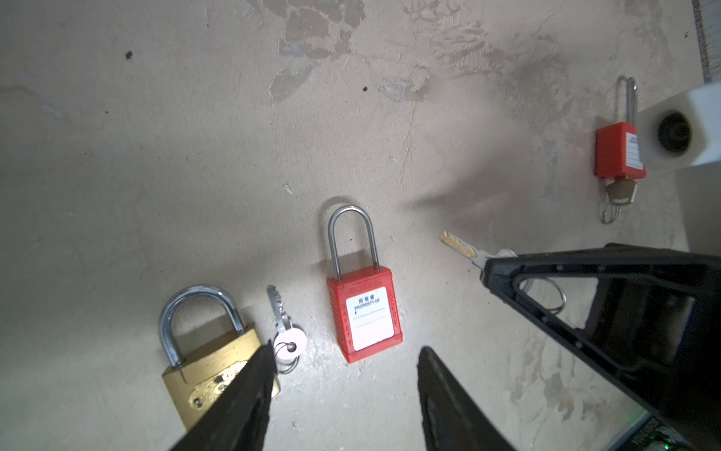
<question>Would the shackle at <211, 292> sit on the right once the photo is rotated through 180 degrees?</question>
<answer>yes</answer>
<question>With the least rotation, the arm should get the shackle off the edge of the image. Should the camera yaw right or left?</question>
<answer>right</answer>
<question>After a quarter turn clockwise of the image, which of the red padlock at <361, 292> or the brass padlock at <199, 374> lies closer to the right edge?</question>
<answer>the red padlock</answer>
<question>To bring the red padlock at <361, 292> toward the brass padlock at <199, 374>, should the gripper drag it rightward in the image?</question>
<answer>no</answer>
